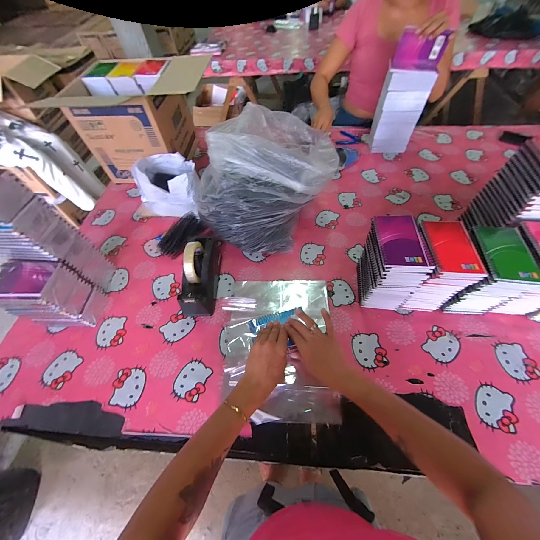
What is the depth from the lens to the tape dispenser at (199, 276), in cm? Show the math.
Opposite edges: (205, 236), (194, 317)
Physical size across the view ≈ 21.3 cm
Apparent size = sqrt((205 - 194)^2 + (317 - 236)^2) = 82 px
Focal length ≈ 240 px
Distance from the camera = focal length * physical size / apparent size = 240 * 21.3 / 82 = 62.3 cm
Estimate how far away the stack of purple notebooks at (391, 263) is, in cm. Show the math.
Opposite edges: (396, 215), (396, 310)
Physical size across the view ≈ 22.2 cm
Apparent size = 310 - 215 = 95 px
Distance from the camera = focal length * physical size / apparent size = 240 * 22.2 / 95 = 56.1 cm
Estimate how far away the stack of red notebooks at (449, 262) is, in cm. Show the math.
Opposite edges: (460, 222), (398, 310)
Physical size across the view ≈ 25.3 cm
Apparent size = sqrt((460 - 398)^2 + (310 - 222)^2) = 108 px
Distance from the camera = focal length * physical size / apparent size = 240 * 25.3 / 108 = 56.2 cm
